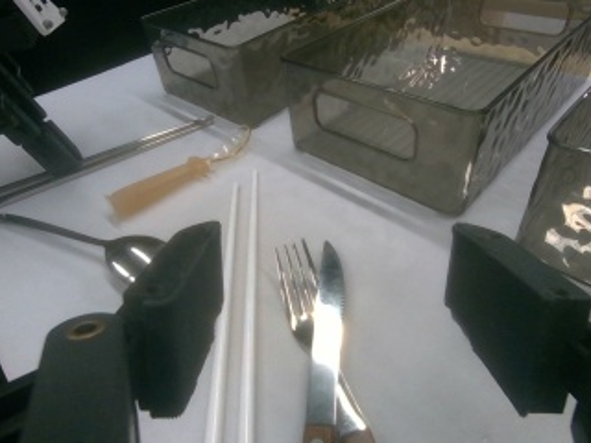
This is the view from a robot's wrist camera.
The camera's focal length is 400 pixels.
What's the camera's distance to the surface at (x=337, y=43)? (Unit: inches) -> 12.8
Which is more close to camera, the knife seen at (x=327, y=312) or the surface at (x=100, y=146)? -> knife seen at (x=327, y=312)
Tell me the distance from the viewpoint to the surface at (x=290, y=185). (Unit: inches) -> 11.9
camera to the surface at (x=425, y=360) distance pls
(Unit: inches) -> 7.6
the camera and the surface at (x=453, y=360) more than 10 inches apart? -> Nope
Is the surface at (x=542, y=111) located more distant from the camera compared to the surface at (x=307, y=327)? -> Yep
